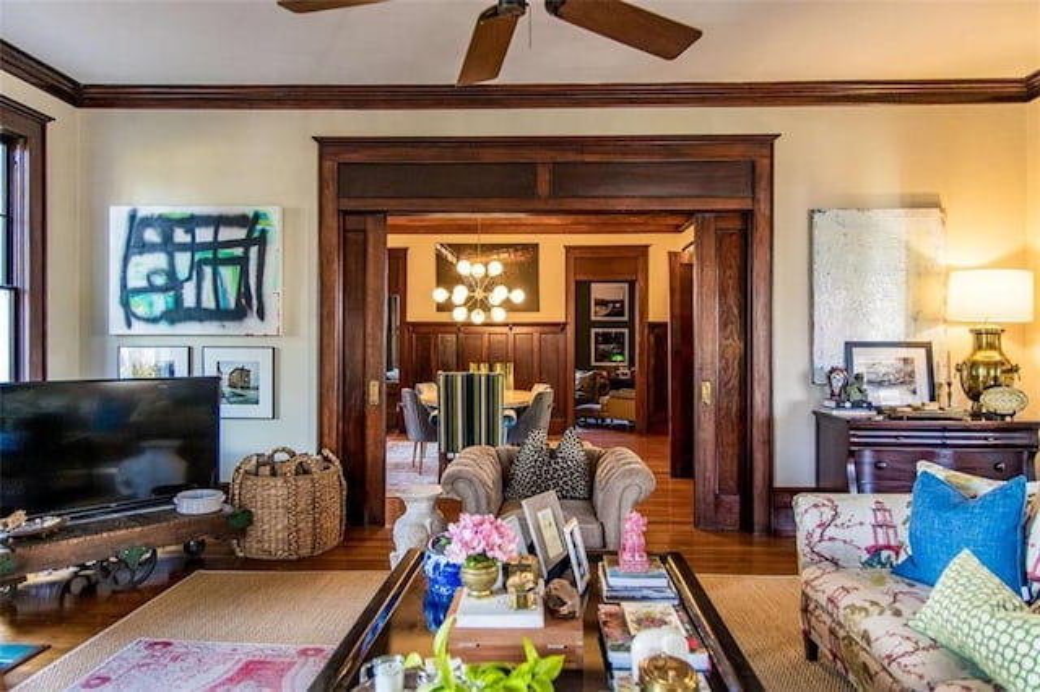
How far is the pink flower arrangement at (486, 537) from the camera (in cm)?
205.9
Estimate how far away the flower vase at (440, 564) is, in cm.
213.1
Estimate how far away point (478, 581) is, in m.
1.94
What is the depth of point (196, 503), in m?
3.85
